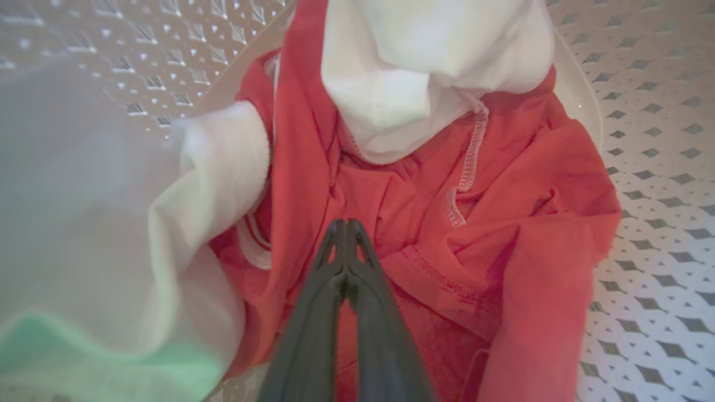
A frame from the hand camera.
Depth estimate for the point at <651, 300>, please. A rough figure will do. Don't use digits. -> Twelve centimetres
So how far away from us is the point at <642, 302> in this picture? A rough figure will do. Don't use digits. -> Twelve centimetres
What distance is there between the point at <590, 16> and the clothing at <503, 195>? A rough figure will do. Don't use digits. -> Eleven centimetres
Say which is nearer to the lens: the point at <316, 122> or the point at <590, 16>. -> The point at <316, 122>
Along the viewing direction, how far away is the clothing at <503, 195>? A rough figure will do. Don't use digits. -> Thirteen centimetres
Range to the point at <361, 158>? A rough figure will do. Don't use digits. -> Twelve centimetres
